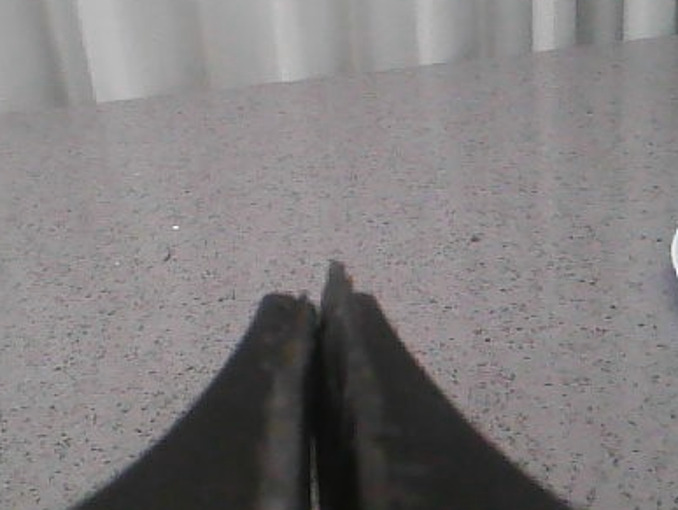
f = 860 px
### Given 30 inches, is the point at x=21, y=377 nearer the camera than that? Reply YES or NO.
YES

### Range to the point at x=127, y=300 in inches? Use a full sentence.
The point at x=127, y=300 lies at roughly 18.7 inches from the camera.

### Any idea how far the point at x=219, y=297 is from the point at x=127, y=300 in inches? Use a full sentence.
From the point at x=219, y=297 to the point at x=127, y=300 it is 2.0 inches.

### Is the point at x=219, y=297 more remote from the camera than the point at x=677, y=484? Reply YES or NO.
YES

### What's the camera depth reading for the point at x=405, y=337 in inches? Use a full sentence.
The point at x=405, y=337 is at a depth of 16.5 inches.

### Is the point at x=452, y=262 at less than 7.8 inches from the camera? Reply YES or NO.
NO

